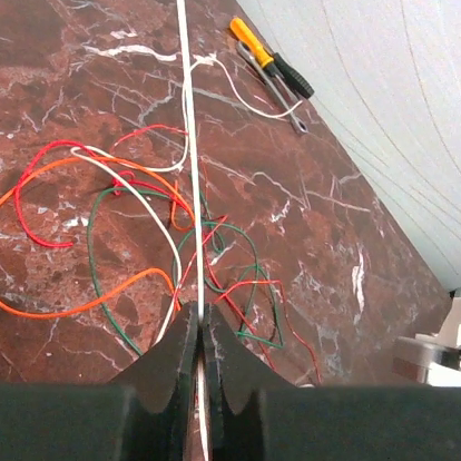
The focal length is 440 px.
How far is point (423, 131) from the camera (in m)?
0.597
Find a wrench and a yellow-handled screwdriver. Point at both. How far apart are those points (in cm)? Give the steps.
Wrench: at (243, 50), depth ≈ 52.1 cm
Yellow-handled screwdriver: at (273, 62), depth ≈ 53.4 cm
Gap across the image ≈ 3.9 cm
Depth gap = 53.4 - 52.1 = 1.3 cm
Straight-line distance = √(gap across the image² + depth gap²) = √(3.9² + 1.3²) = 4.1 cm
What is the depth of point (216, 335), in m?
0.111
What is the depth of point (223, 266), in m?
0.310
